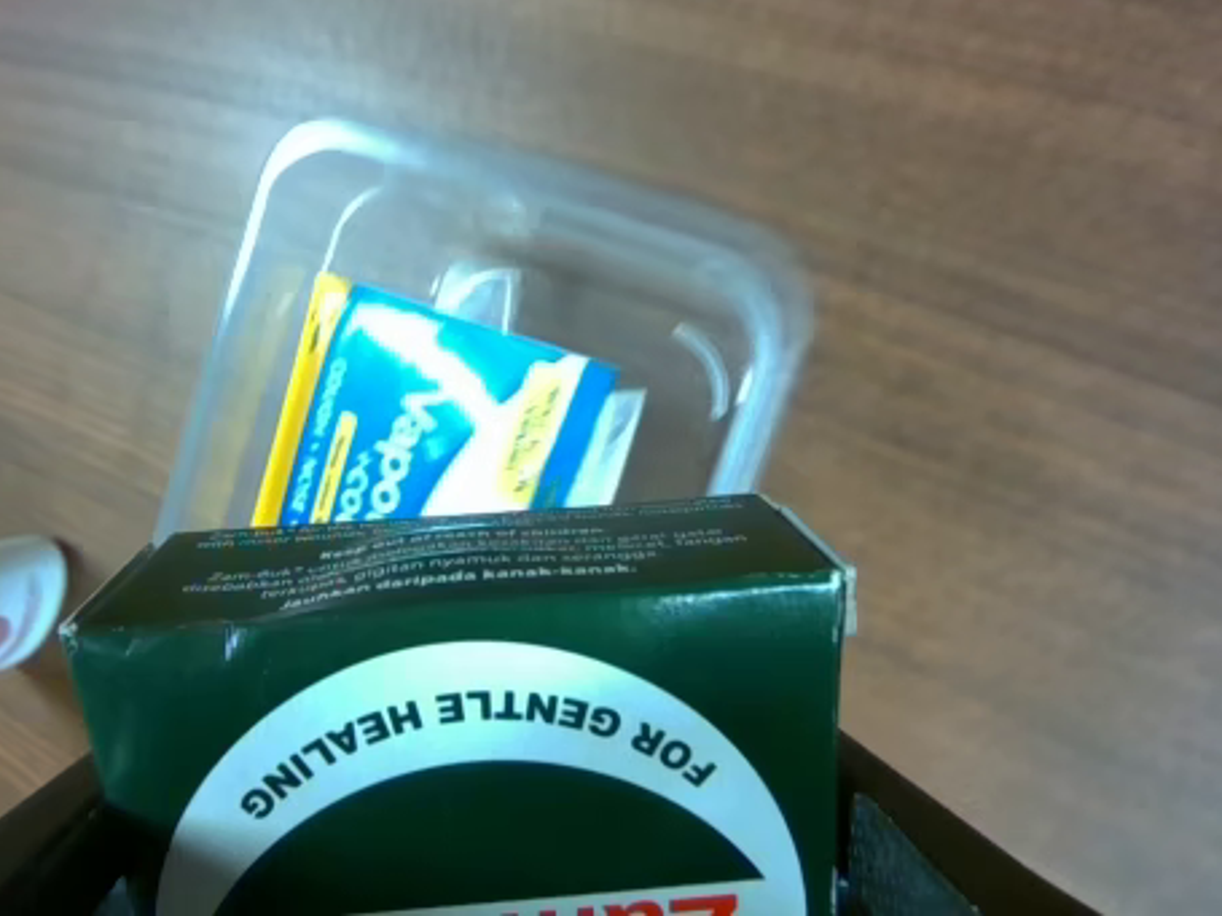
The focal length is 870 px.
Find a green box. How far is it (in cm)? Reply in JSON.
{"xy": [468, 713], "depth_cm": 6.9}
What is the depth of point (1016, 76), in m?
0.245
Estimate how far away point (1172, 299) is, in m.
0.235
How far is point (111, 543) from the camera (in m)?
0.350
